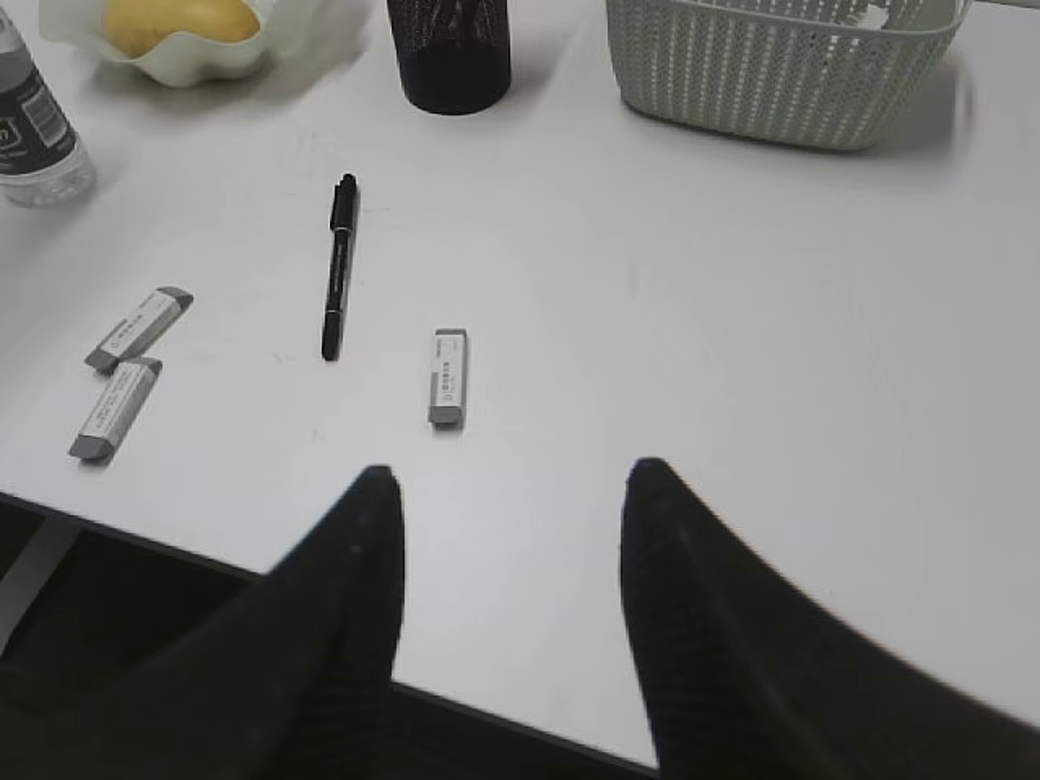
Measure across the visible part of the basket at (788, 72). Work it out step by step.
Real span ≈ 17.2 cm
Edges: (616, 74), (925, 74)
Apparent span = 925 - 616 = 309 px
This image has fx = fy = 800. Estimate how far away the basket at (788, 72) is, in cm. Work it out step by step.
Distance = focal length × real span / apparent span = 800 × 17.2 / 309 = 44.5 cm
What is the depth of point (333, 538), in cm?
9.4
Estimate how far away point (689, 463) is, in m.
0.362
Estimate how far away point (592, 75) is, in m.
0.537
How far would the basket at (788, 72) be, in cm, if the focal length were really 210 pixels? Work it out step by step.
Distance = focal length × real span / apparent span = 210 × 17.2 / 309 = 11.7 cm
